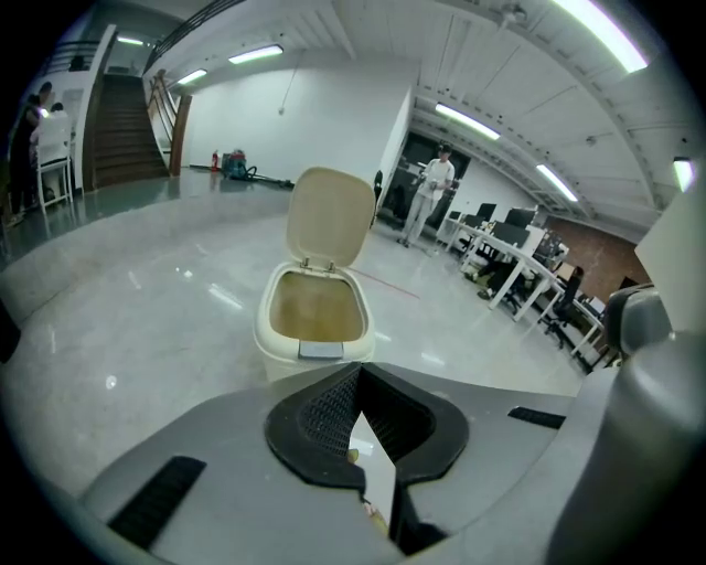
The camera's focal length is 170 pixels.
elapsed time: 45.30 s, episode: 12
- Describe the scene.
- A gripper holding a thin, pale item faces a cream container with a raised lid on a shiny grey floor. Behind it is a large white-walled office with desks and monitors on the right, where a person in light clothing is standing. Stairs and more people are on the left.
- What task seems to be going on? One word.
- Disposal
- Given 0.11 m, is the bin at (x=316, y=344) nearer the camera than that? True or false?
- False.
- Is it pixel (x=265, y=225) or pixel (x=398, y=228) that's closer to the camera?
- Pixel (x=265, y=225).
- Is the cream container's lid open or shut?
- The lid of the cream container is open.
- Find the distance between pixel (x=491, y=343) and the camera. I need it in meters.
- 1.05 m.
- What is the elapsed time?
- The elapsed time is 45.30 s.
